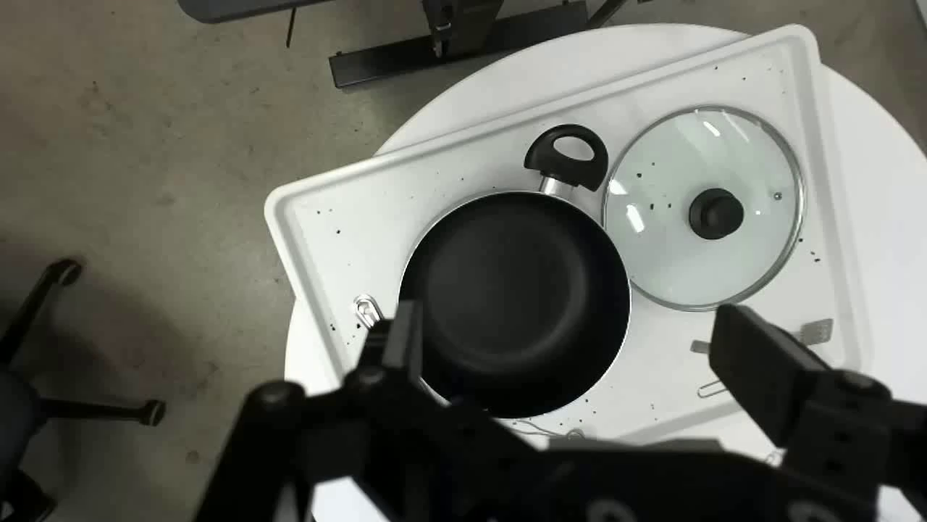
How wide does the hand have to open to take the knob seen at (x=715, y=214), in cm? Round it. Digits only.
6

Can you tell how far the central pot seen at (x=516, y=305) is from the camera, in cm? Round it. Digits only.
67

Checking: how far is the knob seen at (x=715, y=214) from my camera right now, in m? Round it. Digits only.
0.63

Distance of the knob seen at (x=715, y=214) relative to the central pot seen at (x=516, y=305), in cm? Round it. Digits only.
26

